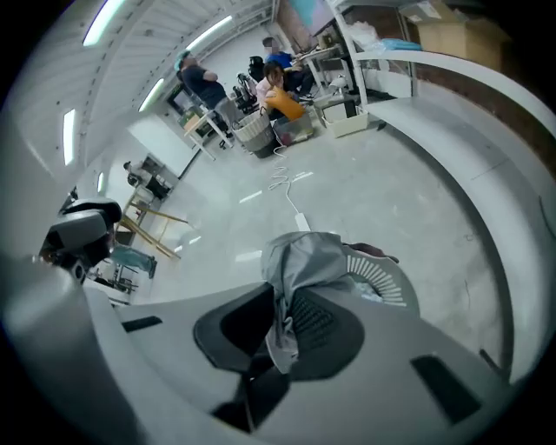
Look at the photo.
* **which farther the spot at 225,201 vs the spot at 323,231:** the spot at 225,201
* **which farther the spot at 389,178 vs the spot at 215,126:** the spot at 215,126
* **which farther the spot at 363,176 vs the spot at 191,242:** the spot at 191,242
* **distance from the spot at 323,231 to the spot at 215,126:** 250.4 centimeters
